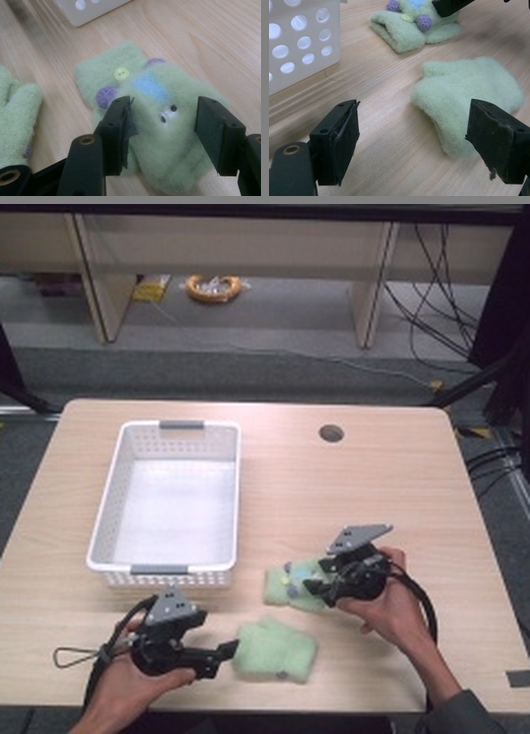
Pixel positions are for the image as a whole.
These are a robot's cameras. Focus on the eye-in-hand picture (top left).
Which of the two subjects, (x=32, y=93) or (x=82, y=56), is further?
(x=82, y=56)

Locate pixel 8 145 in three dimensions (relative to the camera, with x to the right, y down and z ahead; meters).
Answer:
(-0.074, 0.029, 0.115)

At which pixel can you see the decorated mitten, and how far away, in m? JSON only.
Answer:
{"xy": [154, 123], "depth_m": 0.087}

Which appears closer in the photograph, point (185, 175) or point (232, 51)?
point (185, 175)

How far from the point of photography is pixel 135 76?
102mm

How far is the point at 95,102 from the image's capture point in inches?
5.03

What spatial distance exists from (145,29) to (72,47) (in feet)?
0.235

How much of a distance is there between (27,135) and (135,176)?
0.248ft

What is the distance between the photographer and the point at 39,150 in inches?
5.11

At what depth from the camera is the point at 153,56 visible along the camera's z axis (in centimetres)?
15.6

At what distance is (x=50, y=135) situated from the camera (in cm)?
13.4

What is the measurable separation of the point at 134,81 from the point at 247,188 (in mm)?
68

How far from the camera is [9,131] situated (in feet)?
0.389

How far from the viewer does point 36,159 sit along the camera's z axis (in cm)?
12.7

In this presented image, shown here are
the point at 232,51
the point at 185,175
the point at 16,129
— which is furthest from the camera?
the point at 232,51

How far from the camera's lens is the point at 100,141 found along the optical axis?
0.066m

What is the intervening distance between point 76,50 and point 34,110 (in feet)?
0.218

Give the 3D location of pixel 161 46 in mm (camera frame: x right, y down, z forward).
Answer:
(29, -47, 160)
